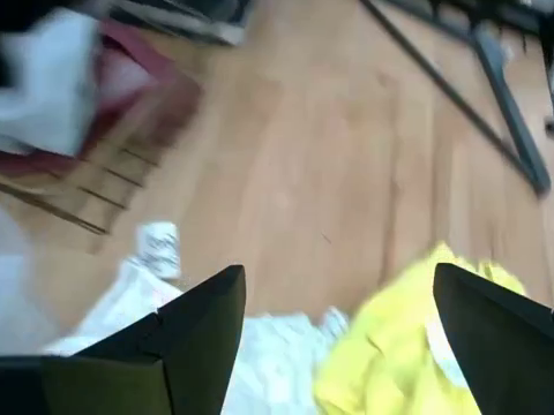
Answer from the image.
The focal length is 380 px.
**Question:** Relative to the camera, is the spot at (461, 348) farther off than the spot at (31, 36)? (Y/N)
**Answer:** N

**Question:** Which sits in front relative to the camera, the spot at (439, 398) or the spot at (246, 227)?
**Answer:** the spot at (439, 398)

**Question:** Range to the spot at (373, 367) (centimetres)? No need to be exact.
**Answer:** approx. 23 cm

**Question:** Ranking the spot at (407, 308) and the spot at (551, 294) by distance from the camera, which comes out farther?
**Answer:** the spot at (551, 294)

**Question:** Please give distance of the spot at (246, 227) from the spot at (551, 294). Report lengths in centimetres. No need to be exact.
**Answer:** approx. 32 cm

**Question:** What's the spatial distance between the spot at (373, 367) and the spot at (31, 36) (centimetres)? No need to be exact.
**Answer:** approx. 33 cm

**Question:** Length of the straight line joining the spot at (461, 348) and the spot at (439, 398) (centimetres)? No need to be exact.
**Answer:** approx. 15 cm

